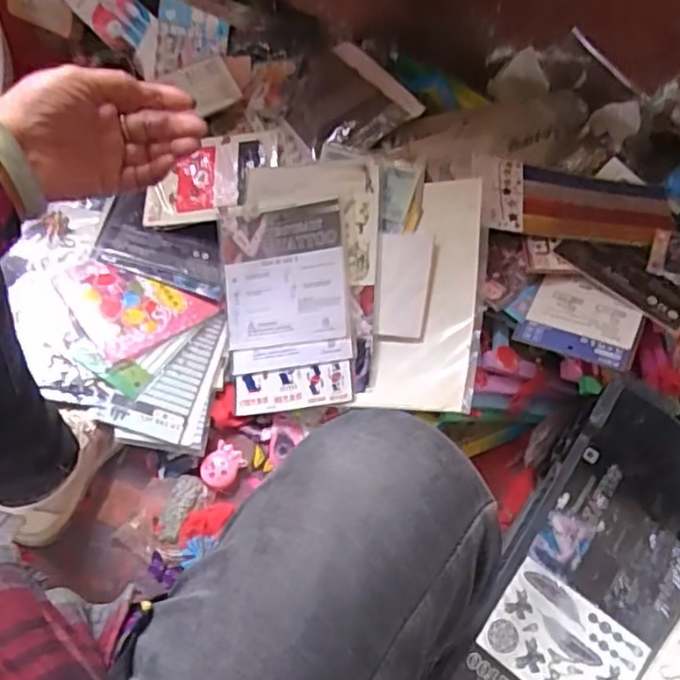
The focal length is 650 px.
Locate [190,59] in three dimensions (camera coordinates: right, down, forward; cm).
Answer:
(-22.6, -42.6, 100.7)

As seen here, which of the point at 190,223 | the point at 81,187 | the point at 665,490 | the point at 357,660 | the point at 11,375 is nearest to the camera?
the point at 357,660

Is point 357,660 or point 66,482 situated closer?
point 357,660

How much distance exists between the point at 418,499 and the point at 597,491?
51.0cm

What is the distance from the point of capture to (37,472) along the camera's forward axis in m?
0.69

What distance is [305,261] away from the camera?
2.631 feet

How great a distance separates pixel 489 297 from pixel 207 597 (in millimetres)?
500

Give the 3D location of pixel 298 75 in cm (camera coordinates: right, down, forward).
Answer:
(-5.9, -38.5, 95.5)

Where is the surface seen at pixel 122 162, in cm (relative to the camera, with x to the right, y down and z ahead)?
(-15.5, -12.7, 47.4)

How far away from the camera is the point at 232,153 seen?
0.87 meters

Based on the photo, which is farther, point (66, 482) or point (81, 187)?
point (66, 482)

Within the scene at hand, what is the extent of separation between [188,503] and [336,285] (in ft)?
1.02

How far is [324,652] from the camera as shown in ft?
0.96

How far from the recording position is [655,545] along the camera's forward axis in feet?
2.31

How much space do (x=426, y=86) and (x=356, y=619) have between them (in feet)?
2.35

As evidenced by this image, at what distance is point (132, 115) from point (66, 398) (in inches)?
15.80

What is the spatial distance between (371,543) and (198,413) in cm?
52.0

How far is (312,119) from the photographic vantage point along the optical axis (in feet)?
2.85

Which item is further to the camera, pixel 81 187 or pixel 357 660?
pixel 81 187

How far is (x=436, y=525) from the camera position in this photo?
12.17 inches

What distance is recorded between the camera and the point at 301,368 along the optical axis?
2.599 ft

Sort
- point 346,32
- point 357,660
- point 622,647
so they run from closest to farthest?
point 357,660
point 622,647
point 346,32

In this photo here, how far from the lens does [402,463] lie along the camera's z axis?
0.32 metres
